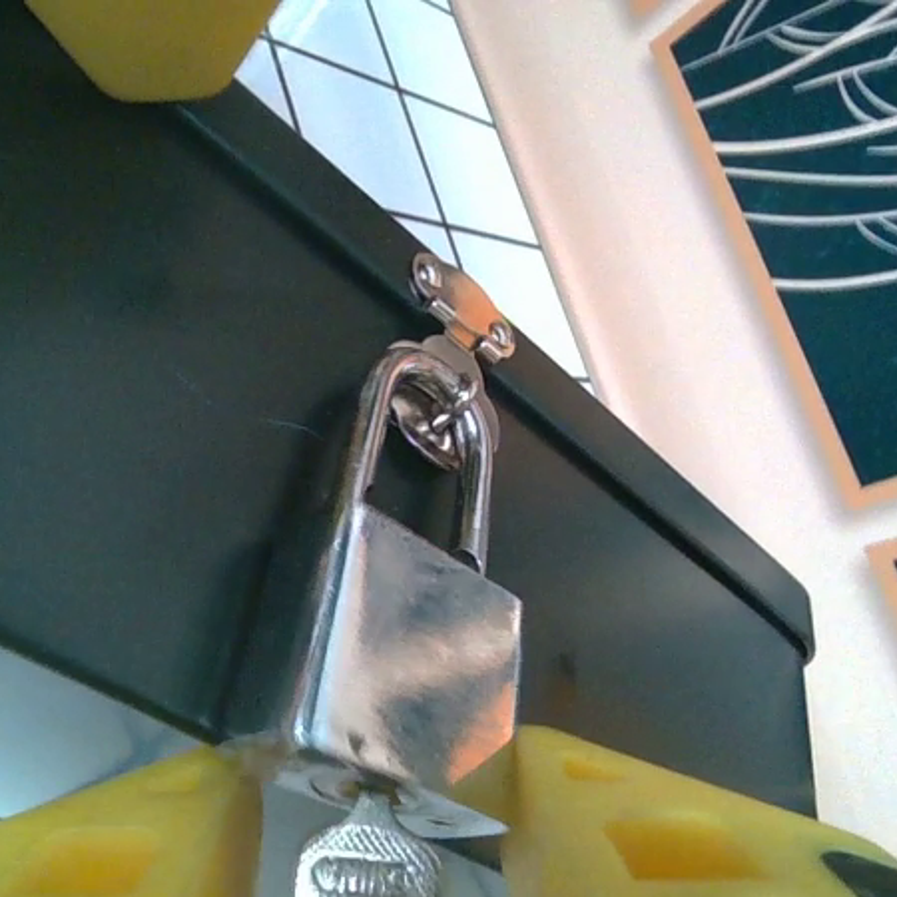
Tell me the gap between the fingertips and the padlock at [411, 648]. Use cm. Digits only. 2.0
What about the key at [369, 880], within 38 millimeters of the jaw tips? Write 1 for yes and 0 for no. 1
